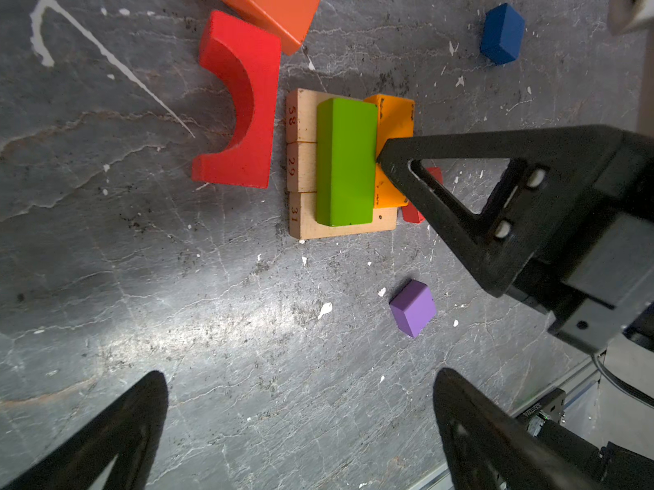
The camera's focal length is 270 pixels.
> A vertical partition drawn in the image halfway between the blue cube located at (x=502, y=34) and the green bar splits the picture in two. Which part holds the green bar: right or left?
Left.
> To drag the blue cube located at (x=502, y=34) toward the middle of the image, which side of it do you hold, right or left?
Left.
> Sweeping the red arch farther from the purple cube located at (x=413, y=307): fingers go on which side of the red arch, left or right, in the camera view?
Right.
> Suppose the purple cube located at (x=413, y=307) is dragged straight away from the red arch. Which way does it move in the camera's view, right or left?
Right.
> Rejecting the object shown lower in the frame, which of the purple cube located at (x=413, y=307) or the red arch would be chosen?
The red arch.
